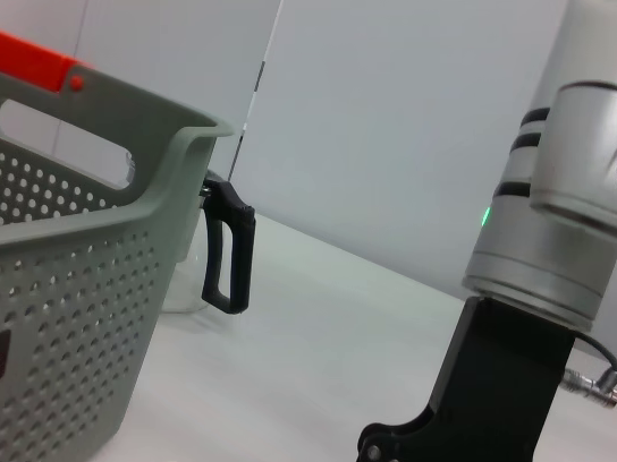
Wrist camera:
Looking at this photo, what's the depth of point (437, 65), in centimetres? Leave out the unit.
88.3
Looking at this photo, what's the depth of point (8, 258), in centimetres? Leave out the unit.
23.9
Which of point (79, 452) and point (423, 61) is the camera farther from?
point (423, 61)
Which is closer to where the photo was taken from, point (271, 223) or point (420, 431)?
point (420, 431)
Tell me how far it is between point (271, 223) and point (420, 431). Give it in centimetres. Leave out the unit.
66.5
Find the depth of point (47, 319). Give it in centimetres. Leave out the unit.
27.6
